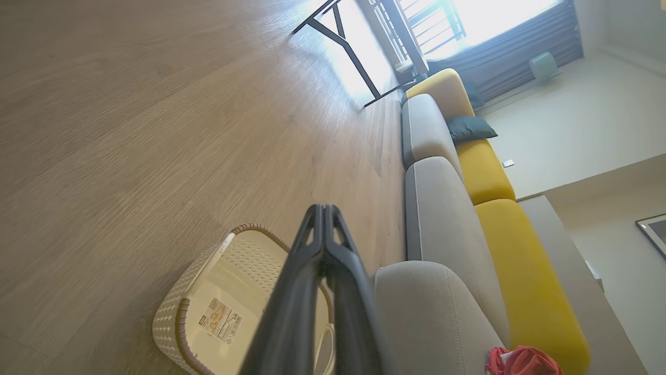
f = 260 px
I want to know how far the surface at (488,270) is from the camera. In meters, please. Number only.
1.19
Can you tell if the surface at (370,44) is more than 2 m away from the camera? (yes/no)
yes
At what distance from the camera does the surface at (94,263) appear? In meters, please. Number only.
0.38
Say the depth of the surface at (600,167). In meters, please. Number only.
1.84
Along the viewing direction, how far away is the surface at (348,92)? In meters, please. Number only.
1.57
Could you tell me how far apart the surface at (94,263) and the surface at (523,333) really are? In meters, please. Number only.
1.65
For the log: distance between the surface at (348,92) and the surface at (438,178)? In meters, please. Number only.
0.77
